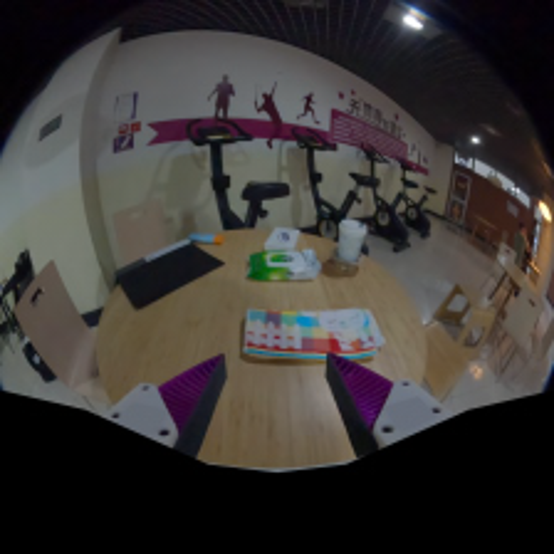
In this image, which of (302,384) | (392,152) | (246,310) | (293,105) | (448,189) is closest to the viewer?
(302,384)

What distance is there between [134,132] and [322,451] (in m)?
2.222

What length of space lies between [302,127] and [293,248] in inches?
86.52

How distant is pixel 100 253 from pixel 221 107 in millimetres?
1730

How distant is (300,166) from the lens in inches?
95.60

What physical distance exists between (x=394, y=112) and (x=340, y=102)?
1790 millimetres

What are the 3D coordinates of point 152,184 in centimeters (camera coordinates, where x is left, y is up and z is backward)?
(114.1, 83.9, -160.0)

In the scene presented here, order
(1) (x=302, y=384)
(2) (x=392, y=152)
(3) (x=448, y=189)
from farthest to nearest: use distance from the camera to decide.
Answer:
(3) (x=448, y=189)
(2) (x=392, y=152)
(1) (x=302, y=384)

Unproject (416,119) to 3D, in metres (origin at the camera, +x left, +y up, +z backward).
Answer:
(-3.421, 3.831, -3.284)

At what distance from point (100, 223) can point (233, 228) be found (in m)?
1.276

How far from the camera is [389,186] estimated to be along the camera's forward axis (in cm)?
372.4

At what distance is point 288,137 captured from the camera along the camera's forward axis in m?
2.114

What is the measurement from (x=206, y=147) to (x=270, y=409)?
212.1 centimetres

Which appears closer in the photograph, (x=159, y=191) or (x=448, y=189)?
(x=159, y=191)

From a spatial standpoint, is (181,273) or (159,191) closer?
(181,273)

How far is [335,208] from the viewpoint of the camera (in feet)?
7.025

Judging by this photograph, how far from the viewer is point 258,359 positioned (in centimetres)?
39.6

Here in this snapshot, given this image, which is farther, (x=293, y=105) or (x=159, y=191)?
(x=293, y=105)

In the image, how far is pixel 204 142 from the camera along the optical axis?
4.285 feet

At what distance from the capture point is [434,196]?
5.239 metres

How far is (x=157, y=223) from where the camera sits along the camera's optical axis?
1.328 metres

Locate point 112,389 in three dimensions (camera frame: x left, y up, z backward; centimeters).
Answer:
(32.0, -22.0, -27.6)

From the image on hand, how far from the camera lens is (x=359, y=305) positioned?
21.45 inches
